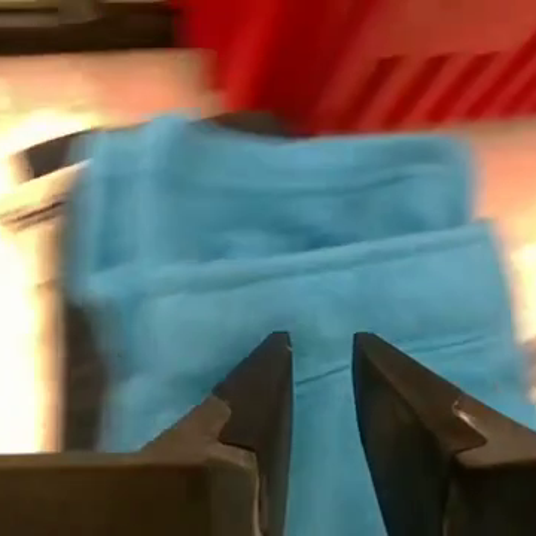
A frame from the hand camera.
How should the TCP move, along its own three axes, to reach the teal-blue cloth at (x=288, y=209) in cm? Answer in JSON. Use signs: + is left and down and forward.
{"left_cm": 0.7, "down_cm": -2.3, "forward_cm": 4.8}
